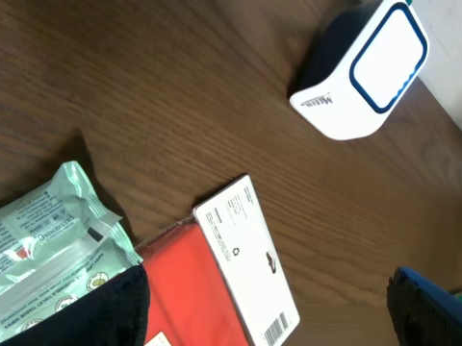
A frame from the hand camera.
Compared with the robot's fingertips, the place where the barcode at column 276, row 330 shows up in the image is lower.
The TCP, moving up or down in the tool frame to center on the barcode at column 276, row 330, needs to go 8.6 in down.
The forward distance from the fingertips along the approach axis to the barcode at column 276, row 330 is 5.8 in.
